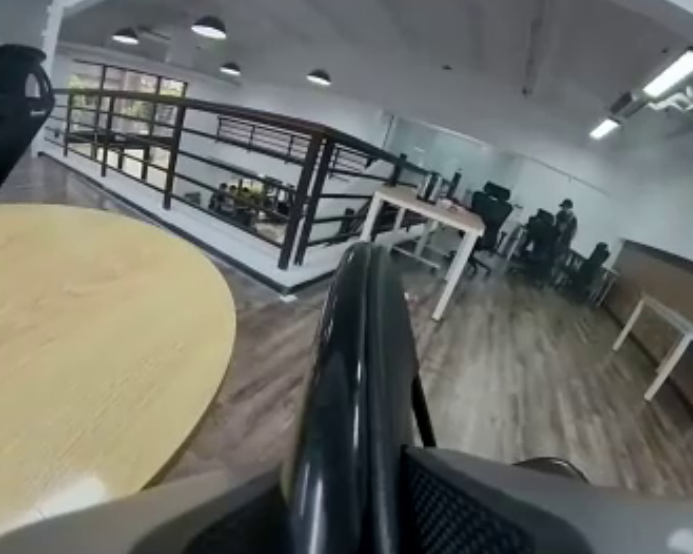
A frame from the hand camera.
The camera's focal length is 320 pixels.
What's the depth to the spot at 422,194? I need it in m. 2.195 m.
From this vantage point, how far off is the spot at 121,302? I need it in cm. 27.9 cm.
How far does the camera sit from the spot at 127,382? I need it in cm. 19.9 cm.
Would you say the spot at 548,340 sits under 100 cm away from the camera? No.
